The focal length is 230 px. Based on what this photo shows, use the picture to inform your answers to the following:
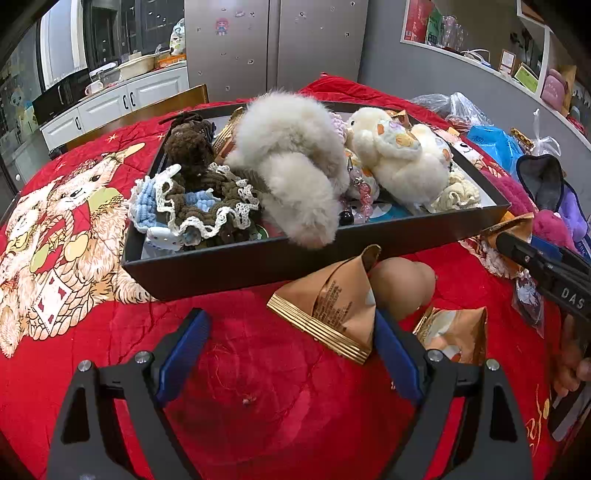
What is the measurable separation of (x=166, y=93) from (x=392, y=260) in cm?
160.6

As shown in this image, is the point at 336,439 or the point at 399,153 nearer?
the point at 336,439

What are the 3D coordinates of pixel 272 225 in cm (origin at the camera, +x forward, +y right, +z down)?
(13.8, -1.0, -1.3)

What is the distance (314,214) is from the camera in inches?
3.21

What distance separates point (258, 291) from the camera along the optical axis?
0.408ft

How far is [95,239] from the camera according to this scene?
13.8 centimetres

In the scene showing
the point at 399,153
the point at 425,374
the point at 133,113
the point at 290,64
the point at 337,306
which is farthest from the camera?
the point at 290,64

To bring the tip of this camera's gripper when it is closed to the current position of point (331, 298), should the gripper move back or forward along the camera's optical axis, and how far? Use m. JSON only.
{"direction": "back", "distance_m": 0.032}

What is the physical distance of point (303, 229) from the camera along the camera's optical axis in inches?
3.28

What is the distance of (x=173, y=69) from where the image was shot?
94.3 cm

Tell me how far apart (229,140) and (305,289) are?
0.128 m

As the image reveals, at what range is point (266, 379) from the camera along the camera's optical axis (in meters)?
0.095

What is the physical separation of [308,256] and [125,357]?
119 mm

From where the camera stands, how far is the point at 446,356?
6.5cm

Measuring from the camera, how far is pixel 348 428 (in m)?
0.080

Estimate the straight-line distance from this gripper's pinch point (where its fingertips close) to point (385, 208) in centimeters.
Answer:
10.2

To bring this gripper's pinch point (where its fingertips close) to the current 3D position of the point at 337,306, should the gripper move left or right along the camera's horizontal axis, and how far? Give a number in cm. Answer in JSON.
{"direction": "right", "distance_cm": 2.2}

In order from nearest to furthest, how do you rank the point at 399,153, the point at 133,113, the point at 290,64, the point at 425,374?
the point at 425,374 → the point at 399,153 → the point at 133,113 → the point at 290,64

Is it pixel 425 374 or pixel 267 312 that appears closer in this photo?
pixel 425 374

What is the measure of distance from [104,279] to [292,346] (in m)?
0.134

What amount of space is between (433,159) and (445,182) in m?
0.021

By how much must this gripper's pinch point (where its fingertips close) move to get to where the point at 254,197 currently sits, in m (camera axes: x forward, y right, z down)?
(0.005, -0.021, -0.065)

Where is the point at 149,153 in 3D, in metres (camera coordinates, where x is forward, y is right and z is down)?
(0.220, -0.170, -0.114)

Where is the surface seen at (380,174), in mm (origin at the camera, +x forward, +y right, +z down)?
(139, 61, -49)

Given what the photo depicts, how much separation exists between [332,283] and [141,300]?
0.363 feet

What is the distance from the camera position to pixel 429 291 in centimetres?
10.6

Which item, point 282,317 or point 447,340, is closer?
point 447,340
